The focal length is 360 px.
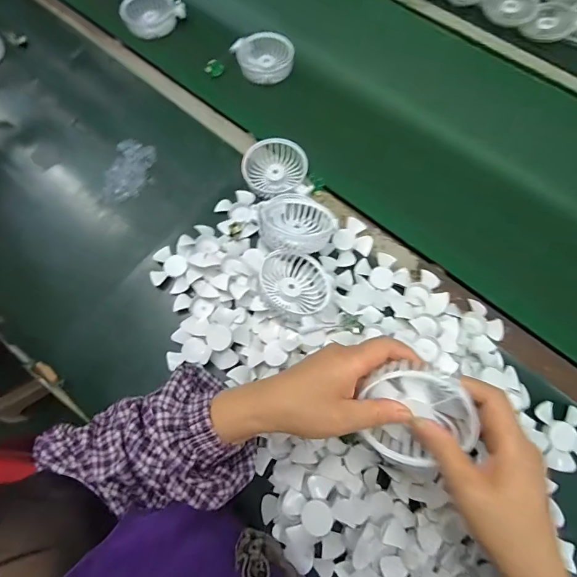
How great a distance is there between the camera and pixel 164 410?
0.28 meters

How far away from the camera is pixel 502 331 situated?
0.44 metres

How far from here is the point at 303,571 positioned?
36.6cm

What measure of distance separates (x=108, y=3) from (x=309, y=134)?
0.47m

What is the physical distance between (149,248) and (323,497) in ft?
1.25

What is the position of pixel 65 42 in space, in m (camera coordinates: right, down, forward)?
(-0.405, -0.446, 0.653)

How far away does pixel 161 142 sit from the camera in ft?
1.81

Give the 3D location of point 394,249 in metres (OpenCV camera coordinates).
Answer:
(0.146, -0.054, 0.498)

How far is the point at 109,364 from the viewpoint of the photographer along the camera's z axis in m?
0.46

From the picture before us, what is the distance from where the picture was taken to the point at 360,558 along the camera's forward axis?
1.121 feet

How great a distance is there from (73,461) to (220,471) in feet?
0.39

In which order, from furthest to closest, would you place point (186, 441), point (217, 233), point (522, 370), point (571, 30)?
point (571, 30) > point (217, 233) > point (522, 370) > point (186, 441)

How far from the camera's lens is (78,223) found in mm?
533

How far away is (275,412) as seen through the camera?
0.887ft

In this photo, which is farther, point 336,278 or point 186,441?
point 336,278

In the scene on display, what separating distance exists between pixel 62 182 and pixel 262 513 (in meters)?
0.54

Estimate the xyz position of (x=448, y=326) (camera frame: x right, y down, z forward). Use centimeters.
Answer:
(18.8, 4.5, 42.3)

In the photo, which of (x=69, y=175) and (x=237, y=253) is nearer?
(x=237, y=253)

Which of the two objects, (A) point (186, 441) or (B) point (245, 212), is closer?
(A) point (186, 441)

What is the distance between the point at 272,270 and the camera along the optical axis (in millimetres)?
458

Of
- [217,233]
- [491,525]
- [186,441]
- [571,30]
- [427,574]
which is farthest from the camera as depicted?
[571,30]

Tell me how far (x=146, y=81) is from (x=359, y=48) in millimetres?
435

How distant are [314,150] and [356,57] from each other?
0.21 m
